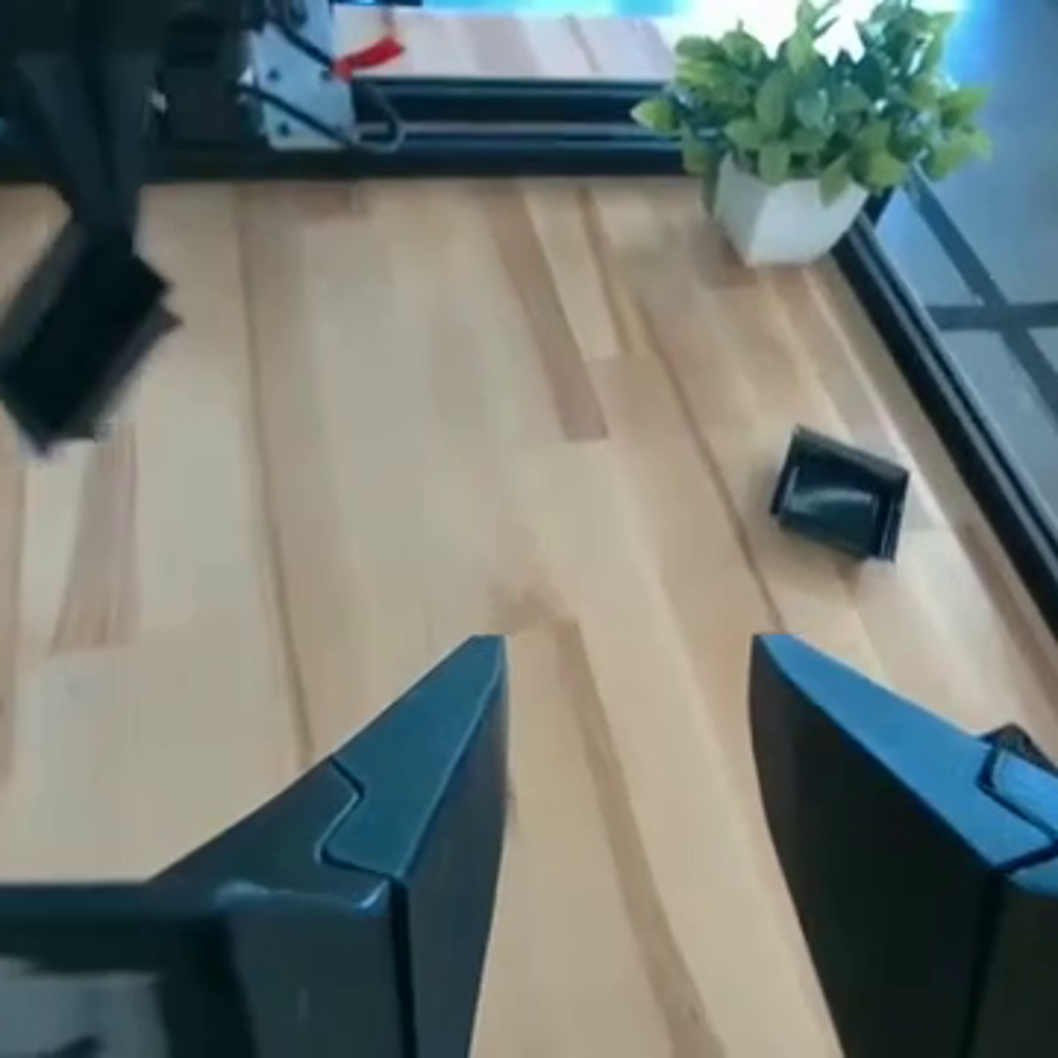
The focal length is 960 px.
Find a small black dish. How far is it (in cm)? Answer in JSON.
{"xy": [841, 486], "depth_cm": 47.3}
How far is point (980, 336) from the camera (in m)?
1.916
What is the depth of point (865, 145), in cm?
47.8
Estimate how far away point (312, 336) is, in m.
0.477
